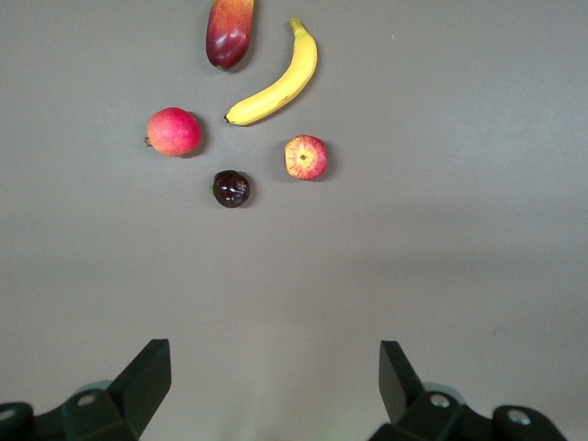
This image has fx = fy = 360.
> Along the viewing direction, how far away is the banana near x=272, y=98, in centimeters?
Estimated at 54.7 centimeters.
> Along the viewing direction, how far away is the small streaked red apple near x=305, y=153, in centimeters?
Estimated at 53.3 centimeters.
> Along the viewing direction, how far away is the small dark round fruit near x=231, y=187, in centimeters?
Estimated at 55.8 centimeters.
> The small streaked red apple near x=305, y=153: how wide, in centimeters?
That'd be about 6.2 centimeters.
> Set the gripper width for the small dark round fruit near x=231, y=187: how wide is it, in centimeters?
About 6.1 centimeters across.
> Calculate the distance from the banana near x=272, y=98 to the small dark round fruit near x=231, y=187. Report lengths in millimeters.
About 151 millimeters.
